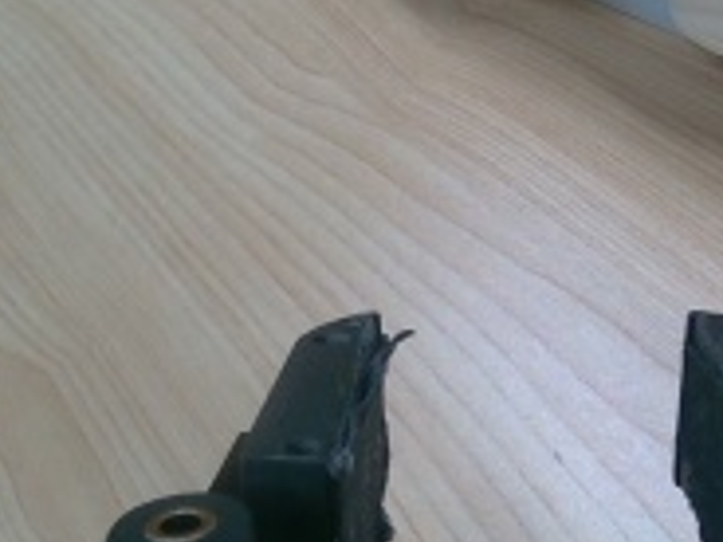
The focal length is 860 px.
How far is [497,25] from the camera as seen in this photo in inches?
10.66

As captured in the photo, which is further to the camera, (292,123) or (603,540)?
(292,123)

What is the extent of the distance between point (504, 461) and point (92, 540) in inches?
4.07

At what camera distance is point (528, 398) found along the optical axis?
19.5cm

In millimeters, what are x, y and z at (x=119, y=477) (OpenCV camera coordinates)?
(-60, 52, 221)

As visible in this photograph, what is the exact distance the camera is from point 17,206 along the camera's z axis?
29.5cm

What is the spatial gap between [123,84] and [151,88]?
12 millimetres

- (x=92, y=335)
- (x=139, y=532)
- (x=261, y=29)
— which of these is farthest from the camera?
(x=261, y=29)

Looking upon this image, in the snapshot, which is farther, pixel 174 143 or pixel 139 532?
pixel 174 143

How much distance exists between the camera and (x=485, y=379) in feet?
0.66

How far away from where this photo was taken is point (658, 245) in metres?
0.21

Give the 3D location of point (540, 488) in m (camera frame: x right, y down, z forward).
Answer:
(0.039, 0.048, 0.182)

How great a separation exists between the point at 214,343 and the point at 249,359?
13 millimetres

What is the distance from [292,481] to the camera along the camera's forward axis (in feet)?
0.24

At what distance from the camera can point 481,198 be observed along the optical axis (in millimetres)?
233

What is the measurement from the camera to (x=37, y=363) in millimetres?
253

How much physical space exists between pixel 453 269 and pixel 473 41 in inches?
3.37

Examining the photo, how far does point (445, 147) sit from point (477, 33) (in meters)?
0.05

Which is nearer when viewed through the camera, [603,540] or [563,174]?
[603,540]

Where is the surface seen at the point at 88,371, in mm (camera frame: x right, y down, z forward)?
(-74, 28, 245)

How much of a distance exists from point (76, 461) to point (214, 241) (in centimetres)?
7.2

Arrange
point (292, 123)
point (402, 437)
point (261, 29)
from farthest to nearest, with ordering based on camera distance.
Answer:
1. point (261, 29)
2. point (292, 123)
3. point (402, 437)

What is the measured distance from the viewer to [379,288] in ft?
0.75
